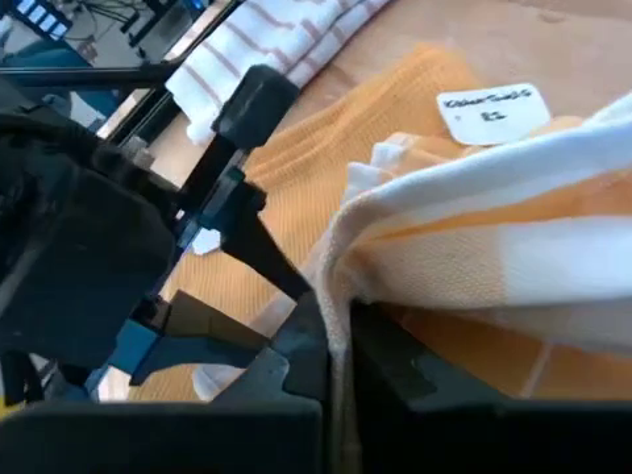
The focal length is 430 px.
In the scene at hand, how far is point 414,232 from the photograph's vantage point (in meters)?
0.106

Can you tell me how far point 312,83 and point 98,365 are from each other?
30.0cm

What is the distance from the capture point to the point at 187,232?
0.589 feet

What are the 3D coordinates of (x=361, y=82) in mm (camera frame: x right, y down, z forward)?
(35, -119, 327)

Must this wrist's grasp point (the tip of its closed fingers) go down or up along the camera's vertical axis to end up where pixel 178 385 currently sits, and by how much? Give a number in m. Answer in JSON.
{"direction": "down", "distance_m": 0.077}

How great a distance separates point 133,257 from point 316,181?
0.576 feet

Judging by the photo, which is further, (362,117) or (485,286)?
(362,117)

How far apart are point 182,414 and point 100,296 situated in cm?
10.0

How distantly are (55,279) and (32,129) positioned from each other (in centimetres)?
5.0

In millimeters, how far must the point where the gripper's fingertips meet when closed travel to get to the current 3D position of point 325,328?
32

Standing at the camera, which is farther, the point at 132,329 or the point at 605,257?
the point at 132,329

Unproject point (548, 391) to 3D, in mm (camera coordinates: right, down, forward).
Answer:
(86, 57, 160)

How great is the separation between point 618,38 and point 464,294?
0.670ft

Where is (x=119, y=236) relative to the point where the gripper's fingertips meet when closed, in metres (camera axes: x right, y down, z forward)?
(-0.059, -0.018, 0.004)

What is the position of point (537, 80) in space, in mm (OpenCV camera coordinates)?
(123, -86, 239)

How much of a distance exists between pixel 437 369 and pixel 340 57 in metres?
0.342

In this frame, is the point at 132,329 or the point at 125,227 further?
the point at 132,329

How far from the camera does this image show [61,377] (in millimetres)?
160

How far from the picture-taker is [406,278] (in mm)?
105

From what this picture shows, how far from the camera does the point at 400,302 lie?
10.7 centimetres

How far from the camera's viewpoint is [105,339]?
125 millimetres

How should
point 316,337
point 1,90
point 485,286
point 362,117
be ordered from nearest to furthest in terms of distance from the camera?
point 316,337 < point 485,286 < point 1,90 < point 362,117

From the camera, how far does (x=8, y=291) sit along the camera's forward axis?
108 millimetres

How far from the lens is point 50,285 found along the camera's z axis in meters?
0.110

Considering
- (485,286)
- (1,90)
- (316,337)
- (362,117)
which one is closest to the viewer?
(316,337)

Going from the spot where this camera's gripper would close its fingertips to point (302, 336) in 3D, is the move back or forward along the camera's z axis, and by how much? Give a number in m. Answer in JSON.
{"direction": "back", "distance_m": 0.036}

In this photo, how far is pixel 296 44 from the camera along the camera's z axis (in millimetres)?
347
